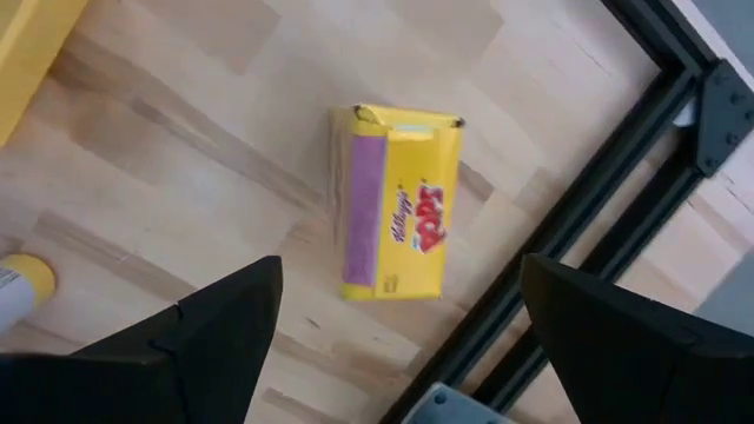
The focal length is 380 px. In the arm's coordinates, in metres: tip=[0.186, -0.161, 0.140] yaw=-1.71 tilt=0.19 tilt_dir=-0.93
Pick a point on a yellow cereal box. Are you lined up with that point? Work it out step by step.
Yellow cereal box: pixel (396, 203)
Spot straight below the gripper: (393, 246)
Error right in the picture: about 0.001 m
Error up in the picture: about 0.015 m
Picture right, in the arm's axes = (cos(yaw), sin(yaw)) = (cos(-1.71), sin(-1.71)) = (-0.139, -0.990)
Picture up, in the arm's axes = (-sin(yaw), cos(yaw)) = (0.990, -0.139)
Move = error right * picture right + error up * picture up = 0.001 * (-0.139, -0.990) + 0.015 * (0.990, -0.139) = (0.015, -0.003) m
Target = tip + move = (0.186, -0.161) + (0.015, -0.003) = (0.201, -0.164) m
Length of the move = sqrt(0.015^2 + (-0.003)^2) = 0.015 m
Lined up (within 0.02 m)? 0.015 < 0.02, so yes
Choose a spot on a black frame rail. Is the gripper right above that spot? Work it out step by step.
Black frame rail: pixel (613, 177)
Spot straight below the gripper: (393, 246)
Error right in the picture: about 0.181 m
Error up in the picture: about 0.006 m
Picture right, in the arm's axes = (cos(yaw), sin(yaw)) = (cos(-1.71), sin(-1.71)) = (-0.139, -0.990)
Picture up, in the arm's axes = (-sin(yaw), cos(yaw)) = (0.990, -0.139)
Move = error right * picture right + error up * picture up = 0.181 * (-0.139, -0.990) + 0.006 * (0.990, -0.139) = (-0.019, -0.180) m
Target = tip + move = (0.186, -0.161) + (-0.019, -0.180) = (0.167, -0.341) m
Length of the move = sqrt((-0.019)^2 + (-0.180)^2) = 0.181 m
Lined up (within 0.02 m)? 0.181 >= 0.02, so no
